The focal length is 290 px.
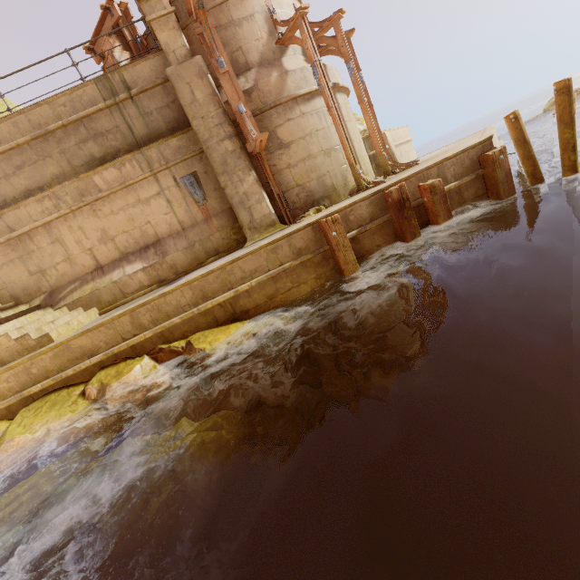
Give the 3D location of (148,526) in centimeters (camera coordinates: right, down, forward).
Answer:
(-158, 264, 324)

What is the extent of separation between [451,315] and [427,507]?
346 centimetres

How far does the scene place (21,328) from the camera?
22.5ft

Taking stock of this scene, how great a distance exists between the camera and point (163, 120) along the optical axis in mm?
8594

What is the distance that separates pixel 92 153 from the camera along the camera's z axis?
848 cm

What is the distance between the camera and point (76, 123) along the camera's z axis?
8266mm

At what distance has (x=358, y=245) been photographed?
719 cm

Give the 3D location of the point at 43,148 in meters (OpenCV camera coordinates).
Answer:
(-7.03, -4.04, 8.26)

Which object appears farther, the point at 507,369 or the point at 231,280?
the point at 231,280

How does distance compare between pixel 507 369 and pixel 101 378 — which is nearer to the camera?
pixel 507 369

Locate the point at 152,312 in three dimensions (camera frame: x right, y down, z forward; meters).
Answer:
(-3.19, 0.52, 6.73)

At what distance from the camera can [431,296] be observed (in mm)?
6246

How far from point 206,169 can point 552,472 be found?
957 centimetres

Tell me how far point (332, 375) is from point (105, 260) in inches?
308

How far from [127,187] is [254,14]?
6.16m

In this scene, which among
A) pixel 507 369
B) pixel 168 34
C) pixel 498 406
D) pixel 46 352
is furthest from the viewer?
pixel 168 34

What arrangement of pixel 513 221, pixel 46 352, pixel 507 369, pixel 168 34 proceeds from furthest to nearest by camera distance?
pixel 168 34
pixel 513 221
pixel 46 352
pixel 507 369

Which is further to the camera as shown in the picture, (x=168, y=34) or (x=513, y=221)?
(x=168, y=34)

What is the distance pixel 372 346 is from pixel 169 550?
409 cm

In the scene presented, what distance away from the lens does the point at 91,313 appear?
333 inches

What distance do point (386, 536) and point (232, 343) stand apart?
177 inches

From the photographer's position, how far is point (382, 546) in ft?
8.44

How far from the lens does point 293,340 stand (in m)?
6.63
